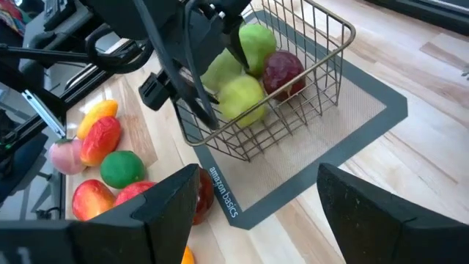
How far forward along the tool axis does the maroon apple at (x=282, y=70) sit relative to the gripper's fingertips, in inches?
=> 10.4 in
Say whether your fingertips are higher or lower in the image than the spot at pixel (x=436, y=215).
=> higher
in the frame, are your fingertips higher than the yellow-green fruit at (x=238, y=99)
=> no
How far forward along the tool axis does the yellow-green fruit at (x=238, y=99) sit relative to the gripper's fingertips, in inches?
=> 9.8 in
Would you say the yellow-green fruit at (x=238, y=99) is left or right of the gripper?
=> left
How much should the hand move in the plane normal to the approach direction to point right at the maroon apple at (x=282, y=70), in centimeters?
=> right: 5.2 cm, up: 2.3 cm
